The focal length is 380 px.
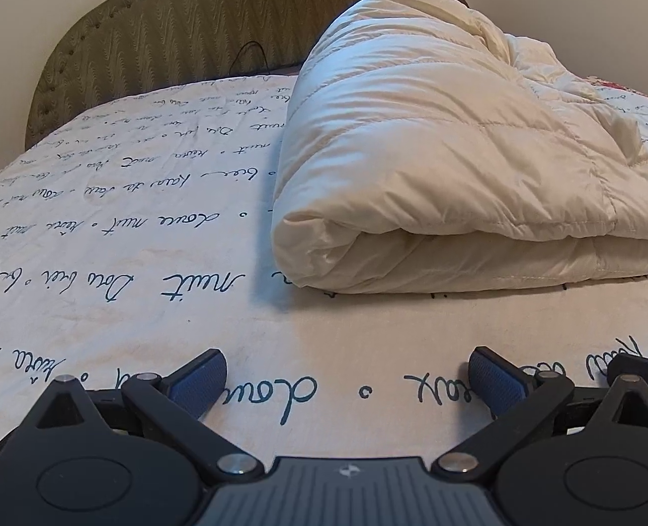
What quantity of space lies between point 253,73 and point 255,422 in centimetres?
111.6

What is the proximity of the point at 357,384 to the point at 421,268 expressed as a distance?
6.2 cm

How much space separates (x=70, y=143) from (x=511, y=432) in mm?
631

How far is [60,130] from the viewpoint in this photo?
536mm

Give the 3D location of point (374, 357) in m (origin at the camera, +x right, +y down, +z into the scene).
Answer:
(0.021, 0.040, 0.154)

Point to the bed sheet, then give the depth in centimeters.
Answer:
(126,240), 23.5 centimeters

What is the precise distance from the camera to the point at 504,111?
17.3cm

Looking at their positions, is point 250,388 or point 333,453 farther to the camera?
point 250,388

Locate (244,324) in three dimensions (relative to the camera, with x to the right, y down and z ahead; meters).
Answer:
(-0.037, 0.028, 0.171)

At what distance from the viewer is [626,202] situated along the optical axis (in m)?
0.154

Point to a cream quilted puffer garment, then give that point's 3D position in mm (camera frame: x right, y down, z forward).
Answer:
(453, 169), at (54, -39, 148)

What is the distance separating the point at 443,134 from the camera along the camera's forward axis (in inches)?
6.18

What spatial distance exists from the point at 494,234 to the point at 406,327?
60mm

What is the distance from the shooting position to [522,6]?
1.510m

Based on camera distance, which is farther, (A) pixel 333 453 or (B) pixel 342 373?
(B) pixel 342 373

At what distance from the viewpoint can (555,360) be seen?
0.143m

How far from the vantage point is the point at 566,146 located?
0.168 metres

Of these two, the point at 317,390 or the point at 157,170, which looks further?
the point at 157,170

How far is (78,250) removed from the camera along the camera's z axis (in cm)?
22.8
